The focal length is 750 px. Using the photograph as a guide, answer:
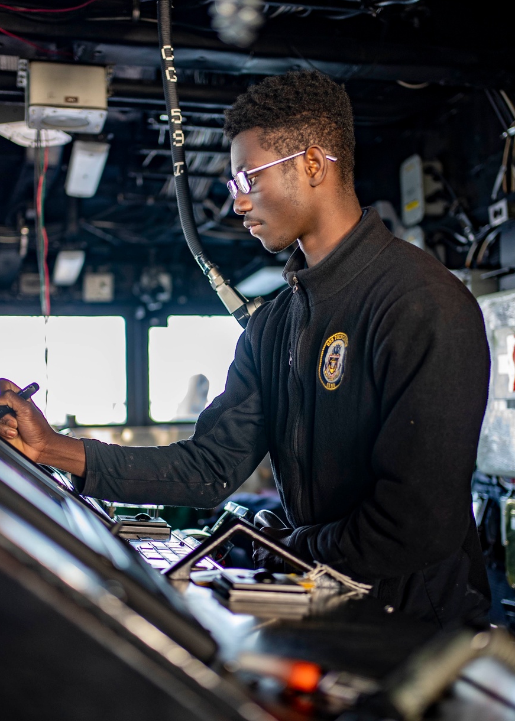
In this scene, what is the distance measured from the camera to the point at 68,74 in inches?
108

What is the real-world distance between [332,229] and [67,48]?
1.81 metres

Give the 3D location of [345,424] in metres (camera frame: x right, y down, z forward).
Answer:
(0.15, 0.11, 1.32)

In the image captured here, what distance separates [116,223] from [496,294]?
3.41 meters

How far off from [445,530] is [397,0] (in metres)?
2.10

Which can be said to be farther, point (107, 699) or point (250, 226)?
point (250, 226)

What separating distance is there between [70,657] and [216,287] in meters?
1.52

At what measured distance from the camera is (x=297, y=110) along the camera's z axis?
152 centimetres

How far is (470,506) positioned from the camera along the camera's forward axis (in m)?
1.23

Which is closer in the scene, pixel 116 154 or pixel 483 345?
pixel 483 345

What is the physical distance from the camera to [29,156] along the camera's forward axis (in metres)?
4.35

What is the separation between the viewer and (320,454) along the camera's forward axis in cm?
136

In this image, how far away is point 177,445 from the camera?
1537 millimetres

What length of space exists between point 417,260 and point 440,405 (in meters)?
0.30

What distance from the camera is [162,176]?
4.65 m

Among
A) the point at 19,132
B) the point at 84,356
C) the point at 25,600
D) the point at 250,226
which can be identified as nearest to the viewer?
the point at 25,600

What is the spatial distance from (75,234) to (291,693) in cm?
506

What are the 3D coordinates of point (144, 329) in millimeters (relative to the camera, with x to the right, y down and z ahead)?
(-1004, -275, 6679)

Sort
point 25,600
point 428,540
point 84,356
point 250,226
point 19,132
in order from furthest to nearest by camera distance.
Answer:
point 84,356
point 19,132
point 250,226
point 428,540
point 25,600

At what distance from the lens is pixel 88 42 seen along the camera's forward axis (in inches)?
103

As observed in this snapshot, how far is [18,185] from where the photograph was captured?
4.91 m

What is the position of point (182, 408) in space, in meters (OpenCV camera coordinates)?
(-0.67, 0.42, 6.68)

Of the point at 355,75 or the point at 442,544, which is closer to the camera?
the point at 442,544
